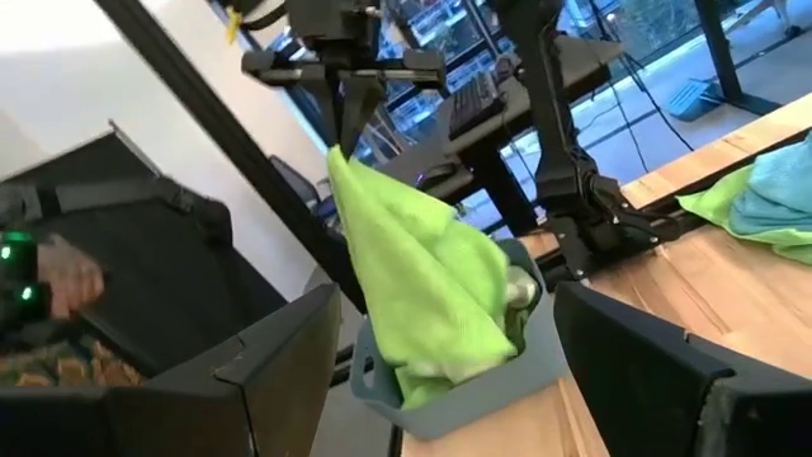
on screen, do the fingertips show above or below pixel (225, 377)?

above

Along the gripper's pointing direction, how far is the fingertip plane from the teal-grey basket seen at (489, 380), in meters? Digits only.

0.285

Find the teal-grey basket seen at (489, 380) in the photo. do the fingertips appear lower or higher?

higher

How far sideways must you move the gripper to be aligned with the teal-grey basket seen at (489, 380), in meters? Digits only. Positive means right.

0.076

